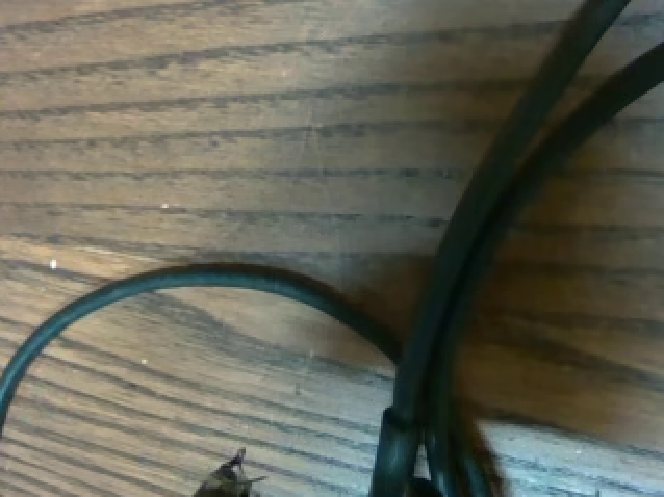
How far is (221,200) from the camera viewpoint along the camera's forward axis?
0.12 metres

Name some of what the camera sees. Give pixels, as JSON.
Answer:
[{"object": "thin black cable", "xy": [406, 410]}]

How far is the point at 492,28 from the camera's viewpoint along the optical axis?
97 millimetres

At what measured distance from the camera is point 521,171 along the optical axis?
10.0 centimetres

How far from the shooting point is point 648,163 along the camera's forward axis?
9.4cm

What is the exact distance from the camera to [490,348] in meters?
0.11

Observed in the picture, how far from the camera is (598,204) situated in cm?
9.7

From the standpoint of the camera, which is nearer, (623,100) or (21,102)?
(623,100)

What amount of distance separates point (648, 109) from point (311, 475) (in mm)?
82

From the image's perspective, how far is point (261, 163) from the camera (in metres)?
0.11

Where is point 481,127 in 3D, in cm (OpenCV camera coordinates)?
(2.2, -1.8, 10.1)

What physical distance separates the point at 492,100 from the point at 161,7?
0.06 m

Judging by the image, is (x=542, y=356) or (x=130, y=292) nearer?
(x=542, y=356)

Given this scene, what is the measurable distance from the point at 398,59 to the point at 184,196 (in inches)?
1.75

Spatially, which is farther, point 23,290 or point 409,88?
point 23,290

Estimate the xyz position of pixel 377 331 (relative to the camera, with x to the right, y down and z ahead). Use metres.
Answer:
(0.008, 0.014, 0.112)

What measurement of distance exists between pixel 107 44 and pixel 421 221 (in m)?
0.06

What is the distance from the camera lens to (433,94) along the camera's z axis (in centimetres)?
10.2
